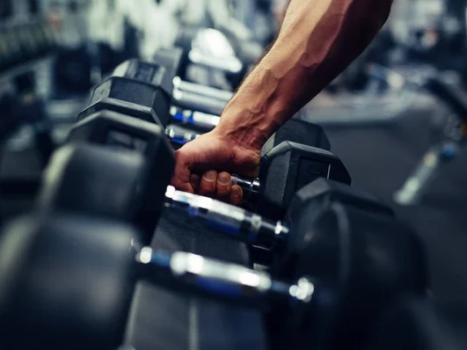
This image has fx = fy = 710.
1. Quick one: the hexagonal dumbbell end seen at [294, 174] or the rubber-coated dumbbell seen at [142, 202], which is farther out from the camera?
The hexagonal dumbbell end.
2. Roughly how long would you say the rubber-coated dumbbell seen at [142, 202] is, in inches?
It measures roughly 14.5 in.
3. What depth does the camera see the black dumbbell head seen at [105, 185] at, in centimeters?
68.3 cm from the camera.
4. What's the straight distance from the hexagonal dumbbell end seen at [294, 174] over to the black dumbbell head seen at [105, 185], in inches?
My estimate is 12.2 in.
